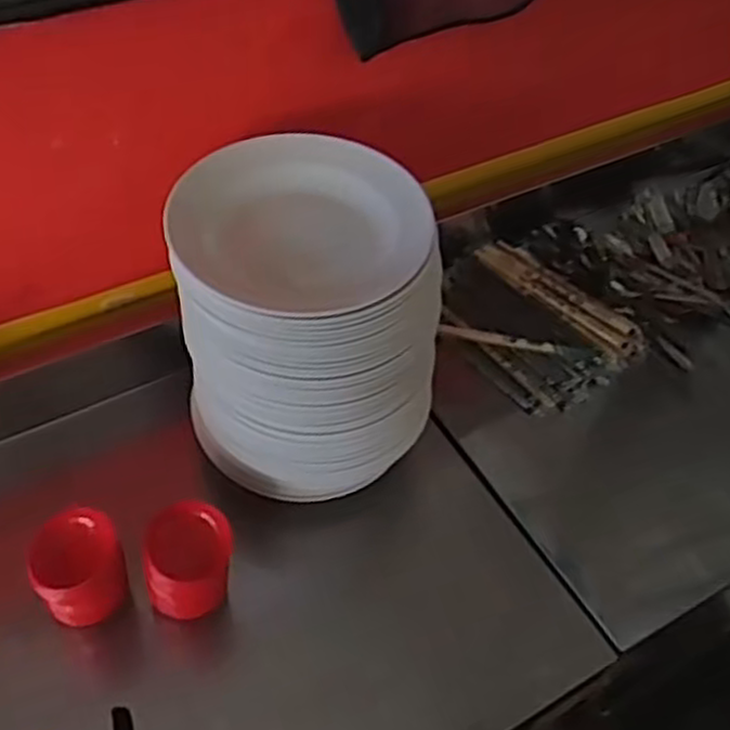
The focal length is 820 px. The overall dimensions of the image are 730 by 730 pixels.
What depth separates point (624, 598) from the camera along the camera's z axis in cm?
78.4

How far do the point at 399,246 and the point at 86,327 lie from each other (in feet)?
1.206

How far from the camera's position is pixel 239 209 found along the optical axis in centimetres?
70.4

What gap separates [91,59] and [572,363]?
0.606 meters

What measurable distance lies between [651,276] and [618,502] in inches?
15.04

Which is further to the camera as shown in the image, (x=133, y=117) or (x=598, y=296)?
(x=598, y=296)

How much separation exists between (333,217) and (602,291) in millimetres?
464

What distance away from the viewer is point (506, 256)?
1.042 metres

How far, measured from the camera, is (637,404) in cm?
107.1

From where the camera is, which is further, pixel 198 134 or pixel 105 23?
pixel 198 134

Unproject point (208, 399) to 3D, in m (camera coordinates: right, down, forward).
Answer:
(-0.139, 0.030, 0.725)

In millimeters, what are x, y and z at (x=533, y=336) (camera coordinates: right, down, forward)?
(196, -35, 977)

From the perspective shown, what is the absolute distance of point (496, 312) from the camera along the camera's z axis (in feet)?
3.292

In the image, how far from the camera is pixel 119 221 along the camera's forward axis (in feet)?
2.442

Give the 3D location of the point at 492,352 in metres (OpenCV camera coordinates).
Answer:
(0.148, -0.016, 0.980)

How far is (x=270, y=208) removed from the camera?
2.332 feet

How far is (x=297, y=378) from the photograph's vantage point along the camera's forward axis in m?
0.663

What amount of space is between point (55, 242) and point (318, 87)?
0.290 metres

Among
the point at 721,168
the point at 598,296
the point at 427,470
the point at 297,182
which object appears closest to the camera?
the point at 297,182

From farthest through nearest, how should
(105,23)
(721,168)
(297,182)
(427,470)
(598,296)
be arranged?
1. (721,168)
2. (598,296)
3. (427,470)
4. (297,182)
5. (105,23)

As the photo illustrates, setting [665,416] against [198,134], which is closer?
[198,134]

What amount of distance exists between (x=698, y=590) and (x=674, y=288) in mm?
444

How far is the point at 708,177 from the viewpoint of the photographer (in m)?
1.201
